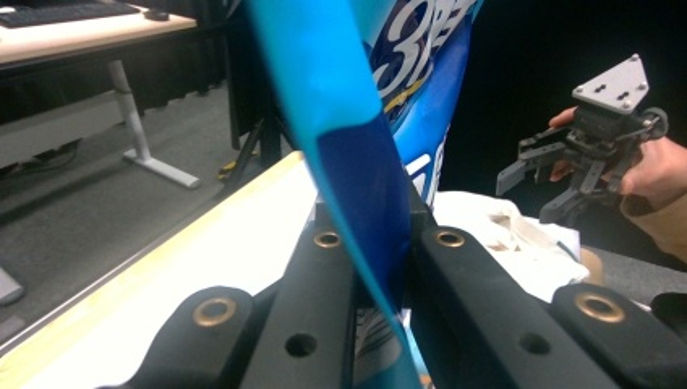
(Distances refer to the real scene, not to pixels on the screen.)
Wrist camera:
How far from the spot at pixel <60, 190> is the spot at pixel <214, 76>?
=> 1.38 m
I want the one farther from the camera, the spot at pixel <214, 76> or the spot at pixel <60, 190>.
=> the spot at pixel <214, 76>
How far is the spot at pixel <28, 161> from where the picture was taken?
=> 1.74 m
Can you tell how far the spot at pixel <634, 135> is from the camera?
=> 0.34 m
